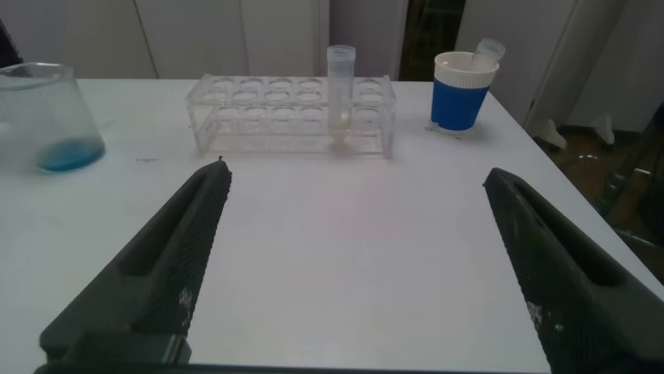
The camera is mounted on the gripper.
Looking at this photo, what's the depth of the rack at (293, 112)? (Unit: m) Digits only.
0.392
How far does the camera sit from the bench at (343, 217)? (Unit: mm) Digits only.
334
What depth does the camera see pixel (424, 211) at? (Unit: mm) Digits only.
342
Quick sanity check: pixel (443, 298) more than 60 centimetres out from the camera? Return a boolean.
false
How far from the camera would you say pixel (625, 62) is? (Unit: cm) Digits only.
158.9
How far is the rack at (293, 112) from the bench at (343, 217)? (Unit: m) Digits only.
0.143
